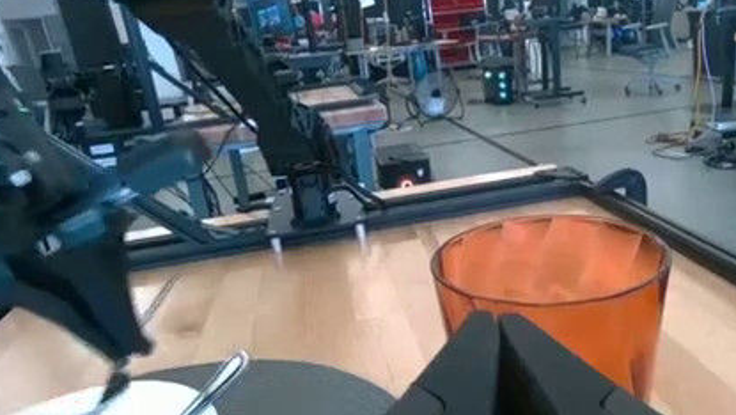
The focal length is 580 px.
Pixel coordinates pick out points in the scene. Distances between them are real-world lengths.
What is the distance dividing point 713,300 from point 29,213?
51.2 cm

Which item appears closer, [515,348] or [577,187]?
[515,348]

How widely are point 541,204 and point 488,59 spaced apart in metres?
4.17

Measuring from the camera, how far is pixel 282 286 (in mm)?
697

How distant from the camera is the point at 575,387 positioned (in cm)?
6.9

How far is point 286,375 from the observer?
0.50m

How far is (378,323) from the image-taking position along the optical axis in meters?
0.56

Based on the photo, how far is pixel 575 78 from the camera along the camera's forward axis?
4.96m

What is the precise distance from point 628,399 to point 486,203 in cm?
79.2

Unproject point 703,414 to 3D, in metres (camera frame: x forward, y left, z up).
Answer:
(0.345, -0.223, -0.137)

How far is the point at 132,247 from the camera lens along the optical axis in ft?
2.87

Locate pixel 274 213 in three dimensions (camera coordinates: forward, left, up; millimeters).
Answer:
(830, 128, -10)

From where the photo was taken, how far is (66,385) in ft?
1.76

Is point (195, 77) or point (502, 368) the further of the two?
point (195, 77)

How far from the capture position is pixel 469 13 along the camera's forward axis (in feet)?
15.41

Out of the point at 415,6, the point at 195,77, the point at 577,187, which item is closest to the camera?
the point at 195,77

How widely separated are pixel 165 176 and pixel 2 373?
0.40 metres

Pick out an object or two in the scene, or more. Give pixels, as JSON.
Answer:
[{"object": "cup", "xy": [559, 295]}]
